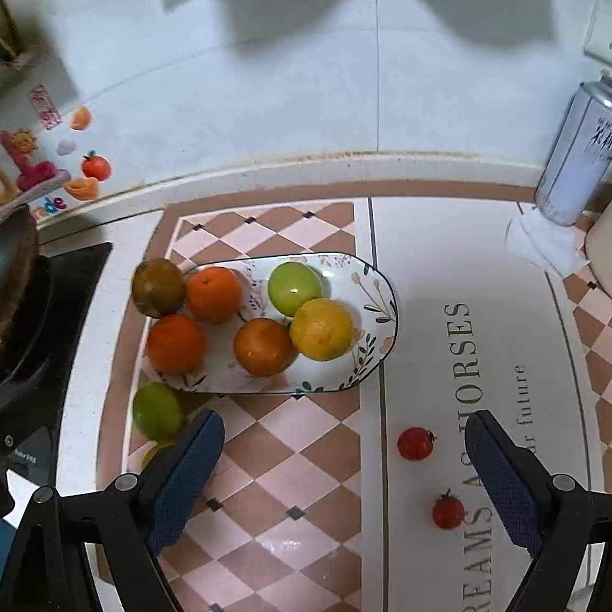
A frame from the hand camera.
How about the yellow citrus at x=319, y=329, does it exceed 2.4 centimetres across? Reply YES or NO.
YES.

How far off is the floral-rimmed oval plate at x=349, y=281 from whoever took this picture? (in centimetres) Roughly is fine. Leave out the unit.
36

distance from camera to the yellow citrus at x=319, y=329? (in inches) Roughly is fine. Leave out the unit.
11

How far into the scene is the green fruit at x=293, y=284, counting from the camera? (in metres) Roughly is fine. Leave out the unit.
0.32

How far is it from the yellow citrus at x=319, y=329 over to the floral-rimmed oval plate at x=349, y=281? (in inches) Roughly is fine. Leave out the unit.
4

